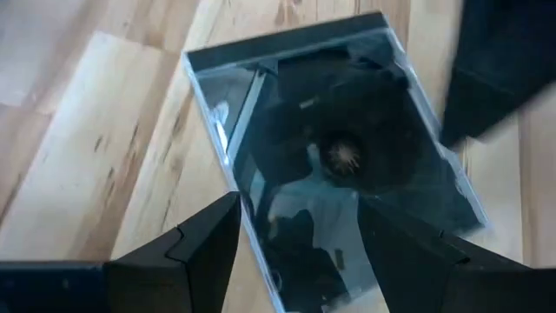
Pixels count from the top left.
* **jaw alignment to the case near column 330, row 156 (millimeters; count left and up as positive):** (-17, 5)
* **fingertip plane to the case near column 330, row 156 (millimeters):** 45
